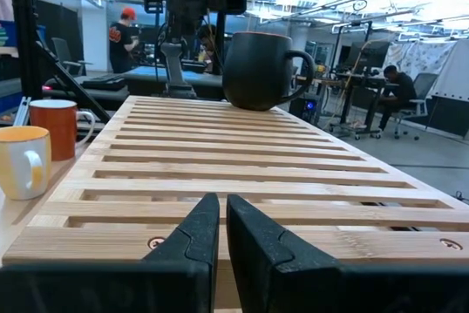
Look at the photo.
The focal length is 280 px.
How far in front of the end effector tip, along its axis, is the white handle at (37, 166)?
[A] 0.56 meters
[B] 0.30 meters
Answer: B
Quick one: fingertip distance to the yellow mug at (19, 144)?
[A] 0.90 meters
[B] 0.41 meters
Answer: B
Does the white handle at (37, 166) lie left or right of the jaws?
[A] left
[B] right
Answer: A
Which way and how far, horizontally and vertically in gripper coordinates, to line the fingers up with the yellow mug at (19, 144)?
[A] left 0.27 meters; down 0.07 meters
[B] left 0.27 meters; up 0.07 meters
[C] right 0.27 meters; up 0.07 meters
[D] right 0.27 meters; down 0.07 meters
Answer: A
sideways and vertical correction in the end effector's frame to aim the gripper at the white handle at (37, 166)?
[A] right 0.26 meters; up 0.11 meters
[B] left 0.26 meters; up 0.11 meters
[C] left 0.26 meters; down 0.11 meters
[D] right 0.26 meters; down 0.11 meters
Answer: C
